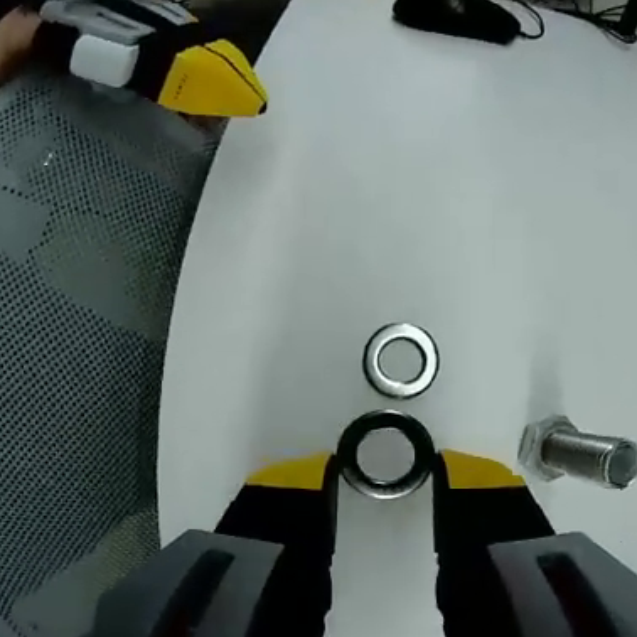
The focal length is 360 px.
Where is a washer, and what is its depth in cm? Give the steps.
Pixel: (401, 332)
Edges: (364, 361), (438, 361)
Size in pixels = 438 − 364 = 74 px
Physical size ≈ 3.6 cm
Depth = focal length × physical size ÷ size in pixels = 360 × 3.6 ÷ 74 = 17.5 cm
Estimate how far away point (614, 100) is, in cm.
22.4
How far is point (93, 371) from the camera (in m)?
0.16
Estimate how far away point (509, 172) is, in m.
0.20
